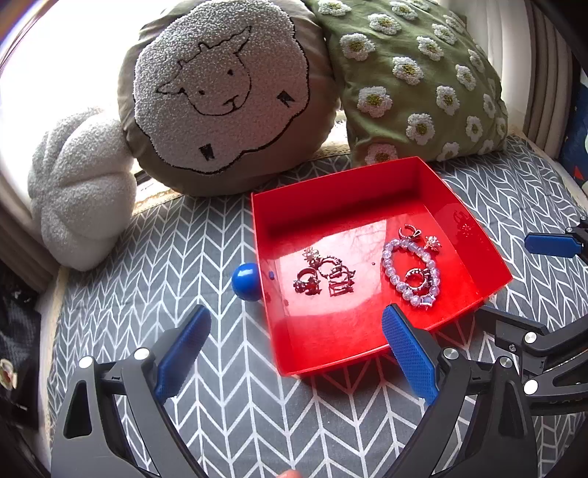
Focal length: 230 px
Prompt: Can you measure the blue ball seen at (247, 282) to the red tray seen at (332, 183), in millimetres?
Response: about 138 mm

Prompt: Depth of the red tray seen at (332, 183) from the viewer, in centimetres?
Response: about 23.7 cm

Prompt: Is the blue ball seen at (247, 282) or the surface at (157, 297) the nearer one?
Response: the blue ball seen at (247, 282)

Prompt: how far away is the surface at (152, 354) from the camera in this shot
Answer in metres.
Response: about 0.062 m

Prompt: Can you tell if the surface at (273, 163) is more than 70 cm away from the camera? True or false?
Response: false

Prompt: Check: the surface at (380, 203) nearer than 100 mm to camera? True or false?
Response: false

